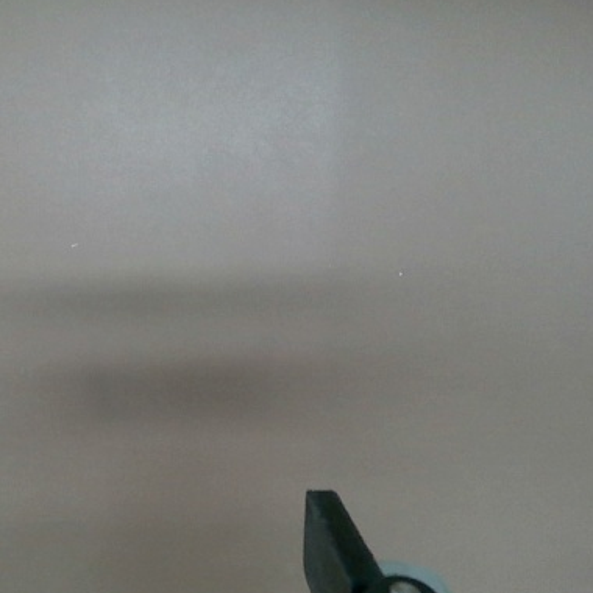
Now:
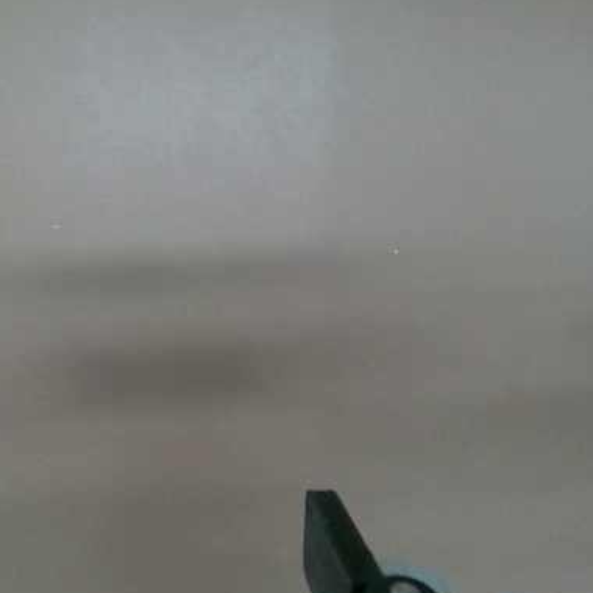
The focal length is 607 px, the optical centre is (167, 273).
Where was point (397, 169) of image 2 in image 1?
[401, 195]
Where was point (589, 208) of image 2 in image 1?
[586, 235]
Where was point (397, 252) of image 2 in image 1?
[401, 274]
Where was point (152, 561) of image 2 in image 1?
[159, 573]
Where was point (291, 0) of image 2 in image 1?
[302, 34]
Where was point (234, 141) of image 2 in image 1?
[246, 166]
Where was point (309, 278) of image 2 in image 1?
[317, 298]
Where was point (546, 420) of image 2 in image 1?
[546, 440]
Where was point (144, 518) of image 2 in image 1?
[153, 531]
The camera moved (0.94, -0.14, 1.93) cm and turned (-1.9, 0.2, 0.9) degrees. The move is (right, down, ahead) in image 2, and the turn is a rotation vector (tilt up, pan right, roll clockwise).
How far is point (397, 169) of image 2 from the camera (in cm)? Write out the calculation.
In image 1: (401, 195)
Lens distortion: small
Without the rotation = (401, 195) rotated by (1.9, -0.2, -0.9) degrees = (398, 171)
Parallax in y = 171 − 169 = 2 px, too small to triangulate
Estimated depth ≈ 47.1 cm
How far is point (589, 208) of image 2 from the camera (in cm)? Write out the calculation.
In image 1: (586, 235)
Lens distortion: small
Without the rotation = (586, 235) rotated by (1.9, -0.2, -0.9) degrees = (583, 208)
Parallax in x = 583 − 589 = -6 px, too small to triangulate
Estimated depth ≈ 47.1 cm
